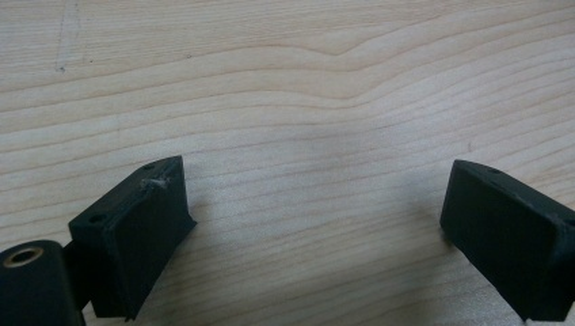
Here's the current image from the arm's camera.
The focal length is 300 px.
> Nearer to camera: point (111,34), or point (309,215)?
point (309,215)
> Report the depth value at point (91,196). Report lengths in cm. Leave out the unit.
10.2
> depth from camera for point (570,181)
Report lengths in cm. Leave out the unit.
10.6
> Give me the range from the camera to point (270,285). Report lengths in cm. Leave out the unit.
9.0
